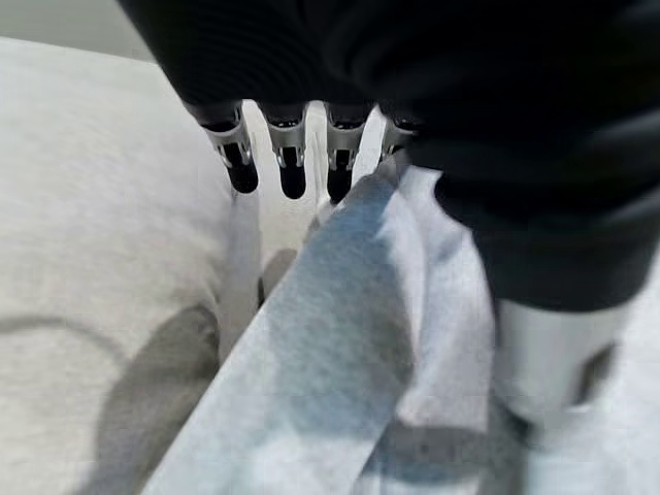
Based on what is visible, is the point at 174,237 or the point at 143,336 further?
the point at 174,237

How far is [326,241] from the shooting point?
11.9cm

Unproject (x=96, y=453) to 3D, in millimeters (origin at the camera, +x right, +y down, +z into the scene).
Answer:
(-91, 71, 122)

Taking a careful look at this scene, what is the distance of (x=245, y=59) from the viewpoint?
6.7 centimetres

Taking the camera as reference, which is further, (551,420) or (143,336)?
(143,336)

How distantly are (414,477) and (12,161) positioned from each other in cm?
22.1

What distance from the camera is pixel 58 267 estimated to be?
5.61 inches

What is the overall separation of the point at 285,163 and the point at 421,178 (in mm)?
73

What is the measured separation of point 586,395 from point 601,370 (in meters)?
0.01

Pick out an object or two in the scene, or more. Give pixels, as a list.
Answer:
- cloth (341,341)

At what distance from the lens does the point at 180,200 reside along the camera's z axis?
204mm

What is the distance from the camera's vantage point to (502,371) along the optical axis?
98mm

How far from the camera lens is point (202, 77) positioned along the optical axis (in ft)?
0.24

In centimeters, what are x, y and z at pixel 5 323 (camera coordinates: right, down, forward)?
(-12.7, 2.2, 12.3)

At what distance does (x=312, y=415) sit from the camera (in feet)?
0.33

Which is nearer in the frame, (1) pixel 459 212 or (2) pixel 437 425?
(1) pixel 459 212

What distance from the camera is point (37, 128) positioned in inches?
6.60

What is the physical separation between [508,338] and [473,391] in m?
0.04
